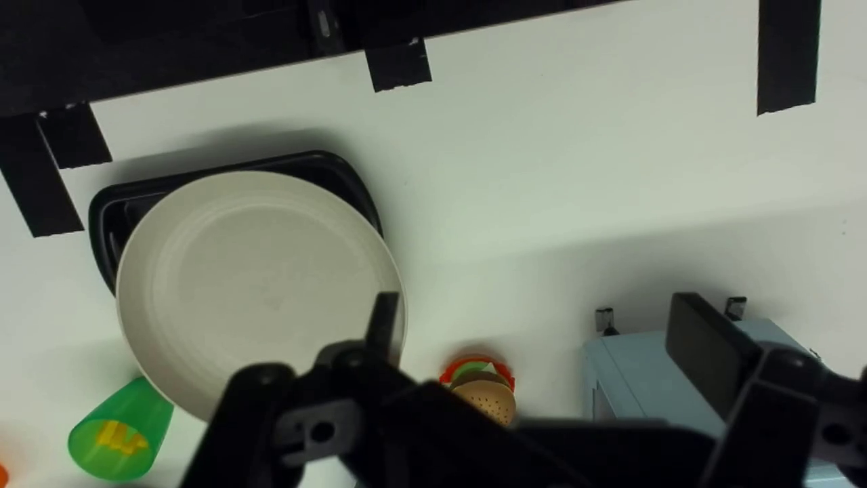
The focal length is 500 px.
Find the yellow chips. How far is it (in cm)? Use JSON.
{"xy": [120, 437], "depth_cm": 48.7}
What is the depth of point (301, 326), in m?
0.479
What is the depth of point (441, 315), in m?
0.508
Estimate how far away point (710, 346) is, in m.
0.133
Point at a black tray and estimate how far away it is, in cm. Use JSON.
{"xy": [329, 169], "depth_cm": 41.9}
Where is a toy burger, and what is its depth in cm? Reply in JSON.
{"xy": [484, 392], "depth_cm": 47.5}
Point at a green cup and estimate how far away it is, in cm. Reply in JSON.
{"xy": [142, 400], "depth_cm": 49.0}
